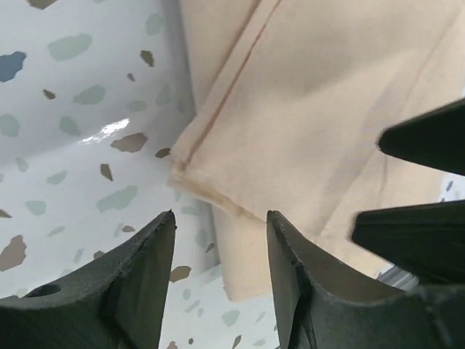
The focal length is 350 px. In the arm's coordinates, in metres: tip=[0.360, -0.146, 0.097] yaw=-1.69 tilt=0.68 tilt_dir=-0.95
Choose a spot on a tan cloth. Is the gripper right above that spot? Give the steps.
Tan cloth: at (355, 41)
Where the gripper would land: (184, 178)
Error right in the picture ≈ 0.127 m
Error up in the picture ≈ 0.064 m
Picture right, in the arm's axes = (cos(yaw), sin(yaw)) = (cos(-1.69), sin(-1.69)) = (-0.119, -0.993)
Picture up, in the arm's axes = (-sin(yaw), cos(yaw)) = (0.993, -0.119)
Move = error right × picture right + error up × picture up = 0.127 × (-0.119, -0.993) + 0.064 × (0.993, -0.119) = (0.048, -0.134) m
New position = tip + move = (0.360, -0.146) + (0.048, -0.134) = (0.408, -0.280) m
Distance to move = √(0.048² + (-0.134)²) = 0.142 m
Lined up (within 0.02 m)? 0.142 ≥ 0.02, so no
